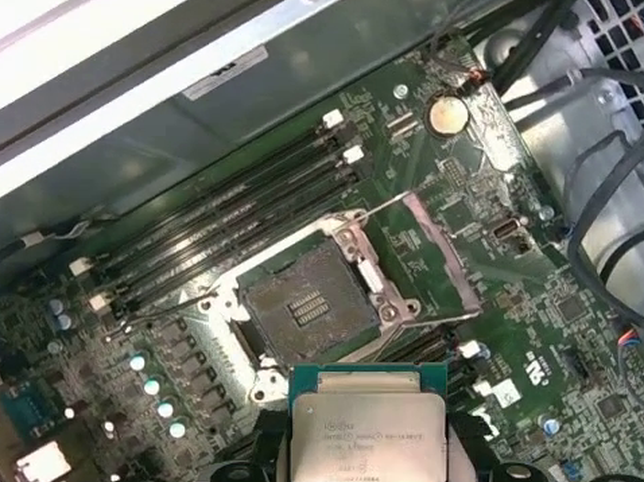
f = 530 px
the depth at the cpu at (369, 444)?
About 5.7 inches.
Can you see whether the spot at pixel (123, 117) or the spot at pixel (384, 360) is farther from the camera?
The spot at pixel (384, 360).
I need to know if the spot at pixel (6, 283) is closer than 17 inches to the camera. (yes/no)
Yes.
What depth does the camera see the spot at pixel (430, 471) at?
About 5.7 inches.
